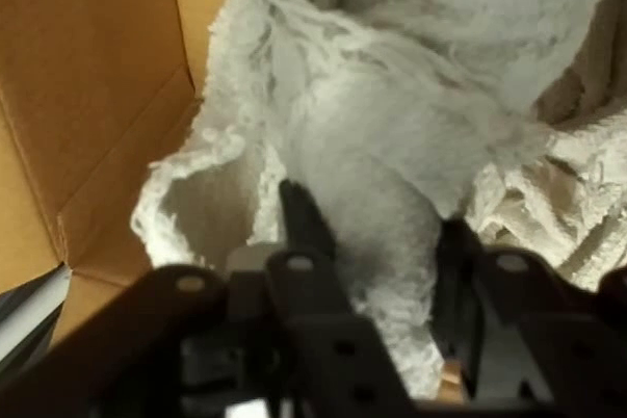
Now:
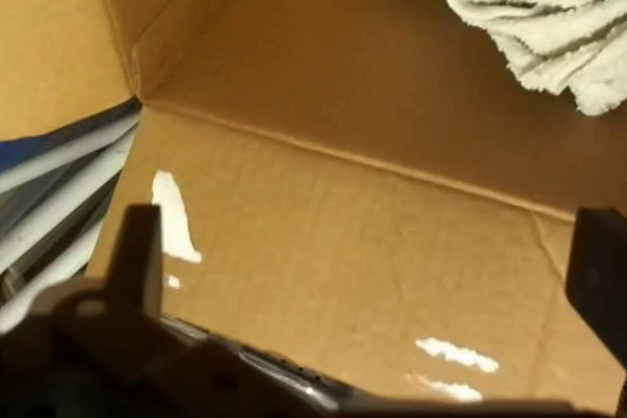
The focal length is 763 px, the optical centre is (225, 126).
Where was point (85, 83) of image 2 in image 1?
[8, 256]
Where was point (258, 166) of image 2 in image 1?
hidden
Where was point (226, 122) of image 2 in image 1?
hidden
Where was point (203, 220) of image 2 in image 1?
hidden
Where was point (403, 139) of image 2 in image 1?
hidden
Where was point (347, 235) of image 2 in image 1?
hidden
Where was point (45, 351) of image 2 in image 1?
on the gripper
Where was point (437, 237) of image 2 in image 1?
hidden
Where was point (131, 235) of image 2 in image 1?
on the gripper
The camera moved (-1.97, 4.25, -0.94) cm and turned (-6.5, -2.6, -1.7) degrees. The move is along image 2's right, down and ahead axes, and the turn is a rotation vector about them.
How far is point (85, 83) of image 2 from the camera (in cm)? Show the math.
Same point in image 1: (8, 256)
Lens distortion: small
Corrected for the turn = (8, 256) rotated by (6.5, 2.6, 1.7) degrees = (45, 161)
Disparity in y = 161 - 83 = 78 px
Pixels from centre = 161 - 126 = 35 px
Depth = (focal length * move down - pixels from centre * move ahead) / disparity = (763 * 4.25 - 35 * (-0.94)) / 78 = (3242.75 - (-32.9)) / 78 = 3275.65 / 78 = 42.0 cm
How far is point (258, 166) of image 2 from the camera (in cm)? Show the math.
Same point in image 1: hidden, so can't triangulate
Depth by eye ~ 41.0 cm
